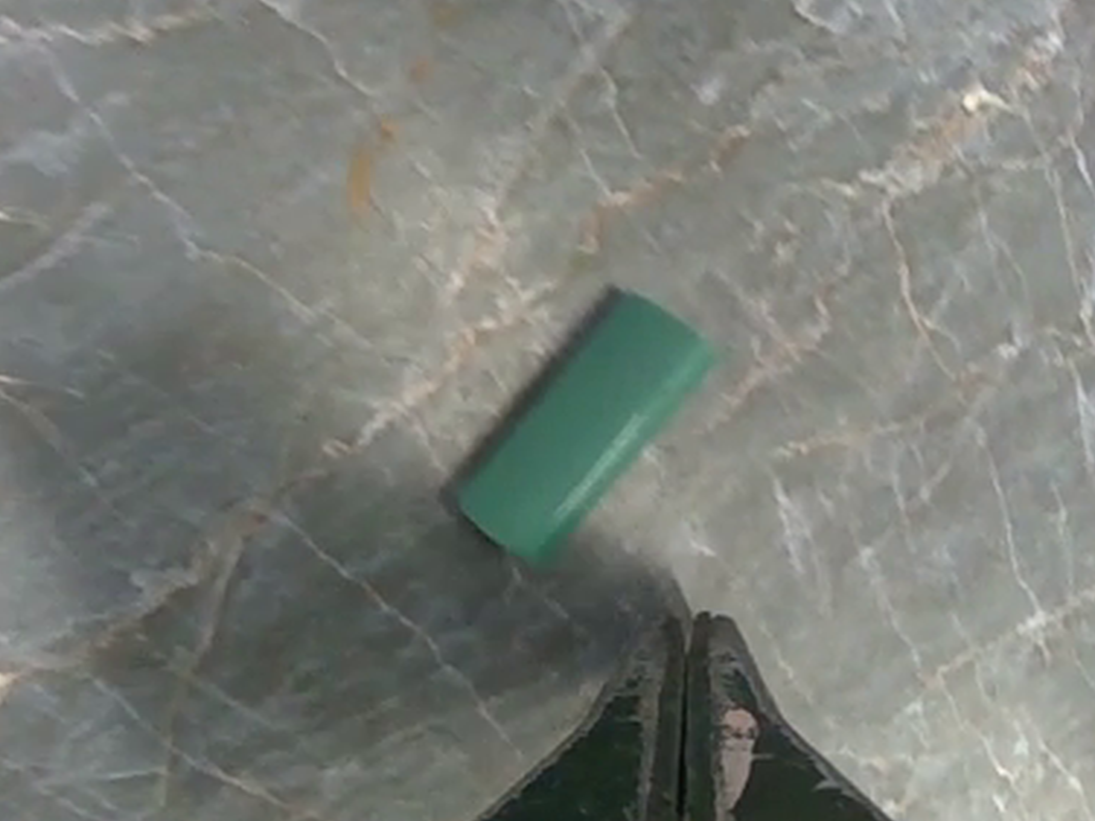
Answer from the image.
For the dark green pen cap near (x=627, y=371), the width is 14mm.
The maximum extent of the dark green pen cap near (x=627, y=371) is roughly 31mm.
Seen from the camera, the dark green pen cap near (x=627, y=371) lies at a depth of 138mm.
